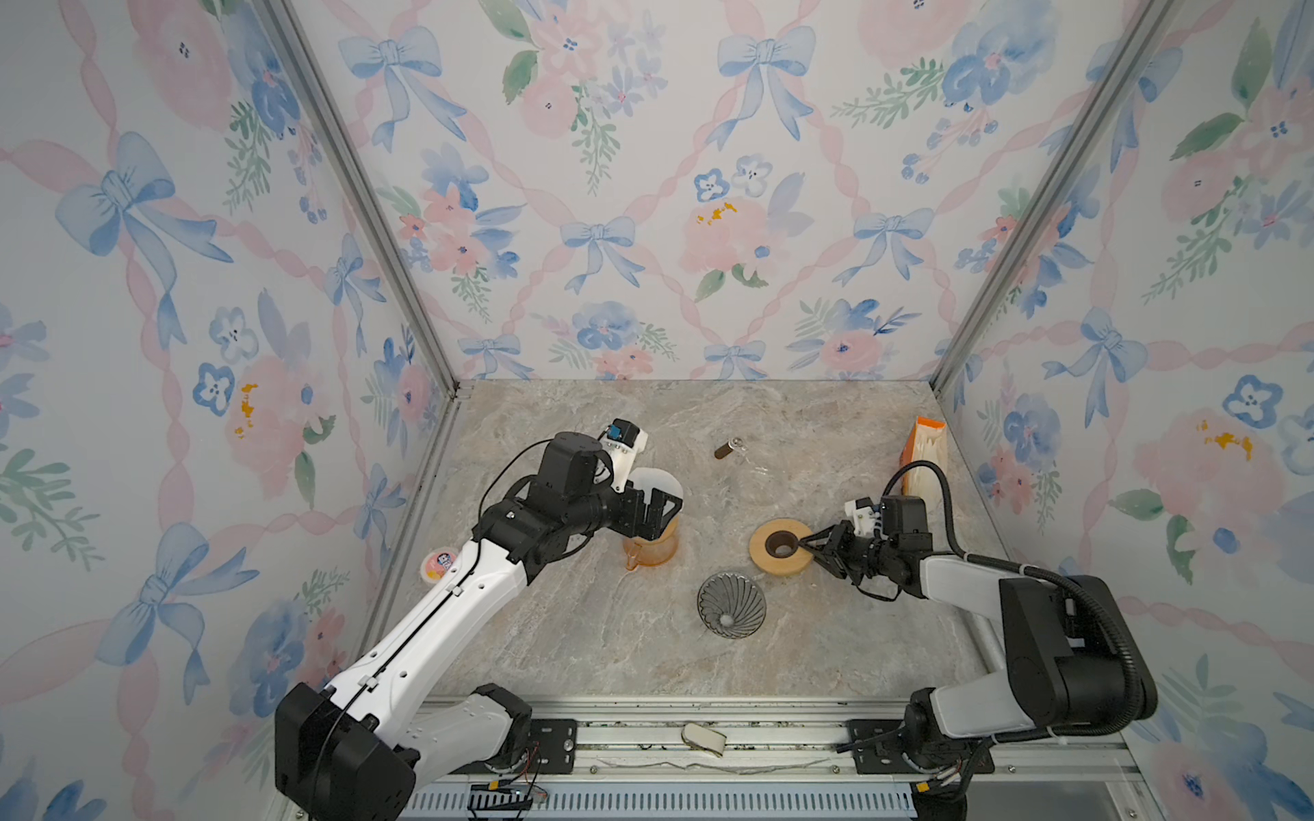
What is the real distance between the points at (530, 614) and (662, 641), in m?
0.231
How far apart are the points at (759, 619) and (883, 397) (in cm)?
67.4
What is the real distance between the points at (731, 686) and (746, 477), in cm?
40.6
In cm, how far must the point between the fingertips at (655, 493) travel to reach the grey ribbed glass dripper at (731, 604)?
25.2
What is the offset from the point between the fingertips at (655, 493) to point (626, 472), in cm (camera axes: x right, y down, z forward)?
-3.7, -3.8, -9.3
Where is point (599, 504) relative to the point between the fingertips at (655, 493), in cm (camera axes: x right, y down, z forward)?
-6.8, 0.0, -12.5
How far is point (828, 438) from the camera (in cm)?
113.8
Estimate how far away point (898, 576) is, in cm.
70.6
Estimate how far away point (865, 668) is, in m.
0.829
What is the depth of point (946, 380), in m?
1.227
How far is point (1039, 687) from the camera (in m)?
0.450
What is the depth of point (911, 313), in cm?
112.2
